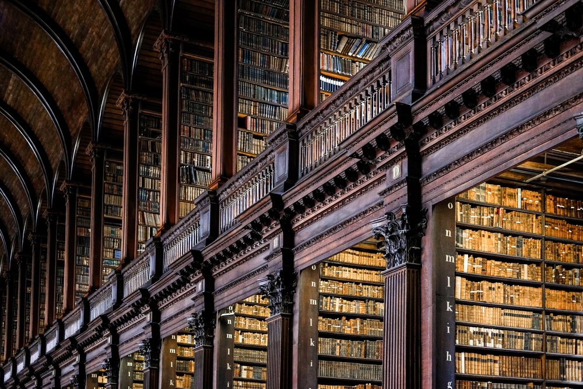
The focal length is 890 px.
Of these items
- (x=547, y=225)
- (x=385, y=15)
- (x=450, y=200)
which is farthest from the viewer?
(x=385, y=15)

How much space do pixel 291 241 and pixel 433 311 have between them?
248cm

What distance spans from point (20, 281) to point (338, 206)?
719 inches

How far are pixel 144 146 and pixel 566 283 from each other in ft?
29.5

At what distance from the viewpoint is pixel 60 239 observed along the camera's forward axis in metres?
21.0

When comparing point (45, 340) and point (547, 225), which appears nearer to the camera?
point (547, 225)

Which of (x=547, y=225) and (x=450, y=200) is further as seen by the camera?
(x=547, y=225)

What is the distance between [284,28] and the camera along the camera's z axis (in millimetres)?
11008

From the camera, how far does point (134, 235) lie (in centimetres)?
1419

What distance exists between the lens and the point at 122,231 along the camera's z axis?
14.3 m

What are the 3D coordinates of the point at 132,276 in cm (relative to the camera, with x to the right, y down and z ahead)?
(-239, 123, 1342)

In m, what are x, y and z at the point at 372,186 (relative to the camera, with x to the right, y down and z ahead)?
(0.63, -0.06, 6.92)

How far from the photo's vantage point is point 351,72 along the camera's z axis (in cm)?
934

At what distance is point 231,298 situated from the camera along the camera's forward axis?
962cm

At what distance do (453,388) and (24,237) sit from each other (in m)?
20.0

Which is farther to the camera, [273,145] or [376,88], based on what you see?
[273,145]

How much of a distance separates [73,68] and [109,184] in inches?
89.6

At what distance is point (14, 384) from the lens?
22859mm

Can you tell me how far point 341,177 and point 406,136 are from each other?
0.97 metres

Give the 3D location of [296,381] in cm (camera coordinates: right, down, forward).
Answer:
(4, 162, 775)

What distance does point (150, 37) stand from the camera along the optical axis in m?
14.0

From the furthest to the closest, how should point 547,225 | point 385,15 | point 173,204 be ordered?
point 173,204, point 385,15, point 547,225

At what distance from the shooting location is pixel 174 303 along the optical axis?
37.8 ft
